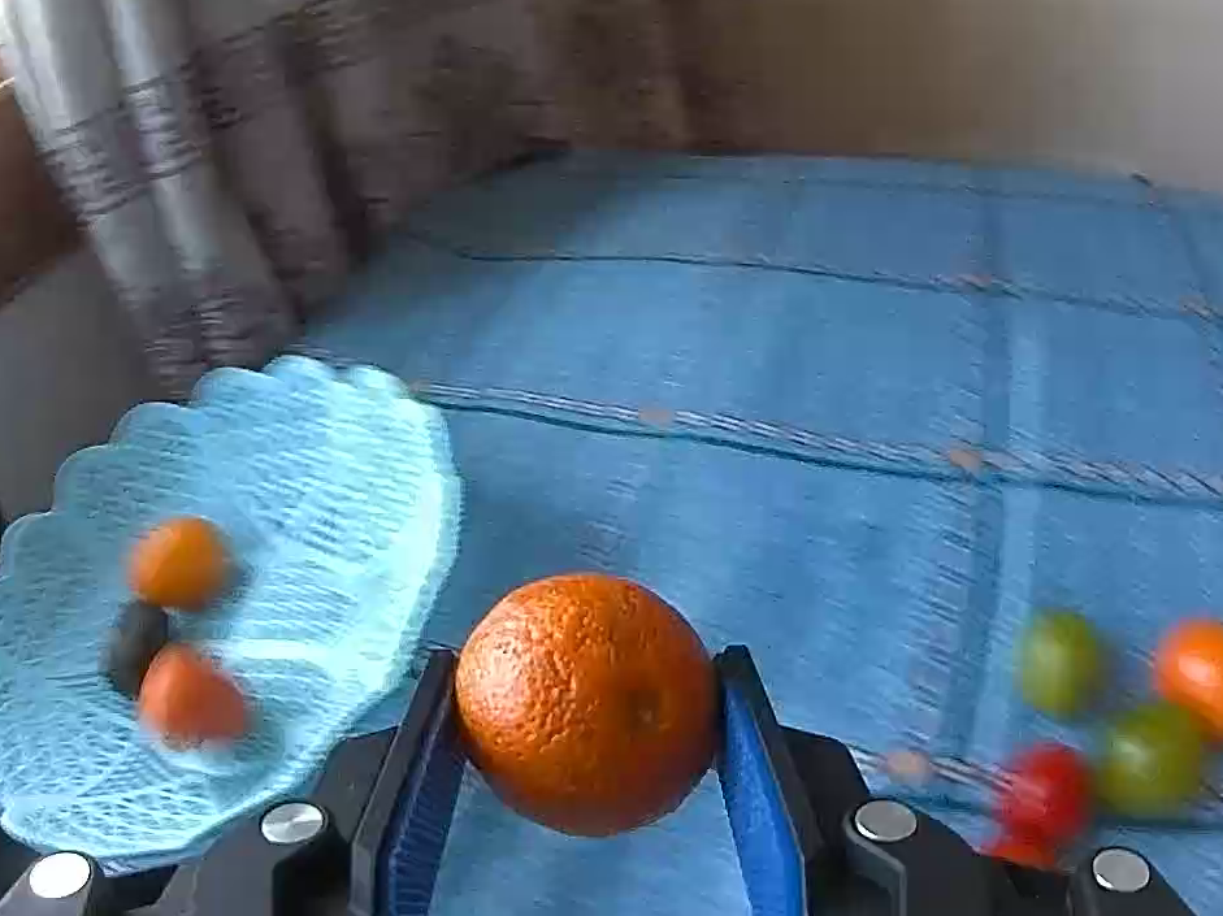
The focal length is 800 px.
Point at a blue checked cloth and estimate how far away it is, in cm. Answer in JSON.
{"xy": [867, 409], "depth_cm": 31.4}
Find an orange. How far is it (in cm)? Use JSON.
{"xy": [585, 678], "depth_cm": 10.2}
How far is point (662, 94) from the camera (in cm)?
77.2
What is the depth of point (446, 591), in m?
0.291
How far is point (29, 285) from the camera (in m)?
0.370
